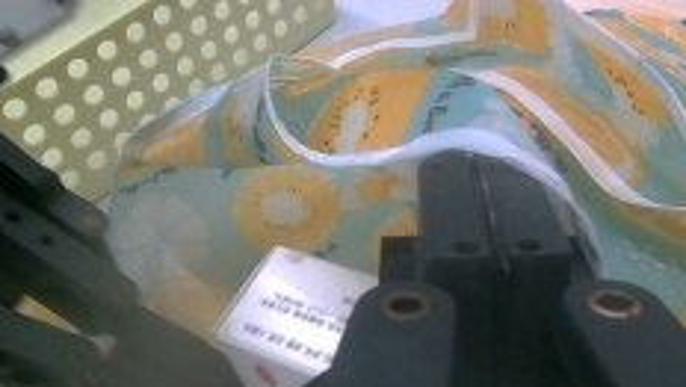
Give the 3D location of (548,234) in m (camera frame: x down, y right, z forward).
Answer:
(0.005, 0.027, 0.081)

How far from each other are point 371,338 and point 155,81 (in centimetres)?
27.8

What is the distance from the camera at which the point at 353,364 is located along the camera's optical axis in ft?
0.205

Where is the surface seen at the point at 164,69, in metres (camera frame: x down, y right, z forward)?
(-0.060, -0.085, 0.318)

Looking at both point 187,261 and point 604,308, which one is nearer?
point 604,308

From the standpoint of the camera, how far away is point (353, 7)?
398 mm

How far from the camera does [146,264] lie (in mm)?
193

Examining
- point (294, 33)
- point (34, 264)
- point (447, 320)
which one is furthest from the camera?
point (294, 33)

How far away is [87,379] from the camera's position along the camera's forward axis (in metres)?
0.169

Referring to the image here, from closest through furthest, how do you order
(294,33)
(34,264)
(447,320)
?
(447,320) → (34,264) → (294,33)

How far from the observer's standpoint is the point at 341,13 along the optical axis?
39.7 cm

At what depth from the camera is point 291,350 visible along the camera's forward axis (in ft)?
0.452

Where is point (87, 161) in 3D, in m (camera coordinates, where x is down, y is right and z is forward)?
(-0.016, -0.118, 0.312)

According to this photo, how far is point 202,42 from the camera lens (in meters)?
0.326

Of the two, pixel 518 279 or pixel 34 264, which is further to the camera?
pixel 34 264

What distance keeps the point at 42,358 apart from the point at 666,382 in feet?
0.481

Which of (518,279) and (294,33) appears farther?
(294,33)

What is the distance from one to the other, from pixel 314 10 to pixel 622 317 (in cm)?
33.2

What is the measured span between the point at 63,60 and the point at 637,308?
0.266m

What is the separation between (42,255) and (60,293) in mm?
12

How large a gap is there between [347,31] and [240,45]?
2.80 inches

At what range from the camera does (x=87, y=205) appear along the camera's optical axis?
0.192m

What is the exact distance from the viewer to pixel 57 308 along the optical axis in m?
0.184
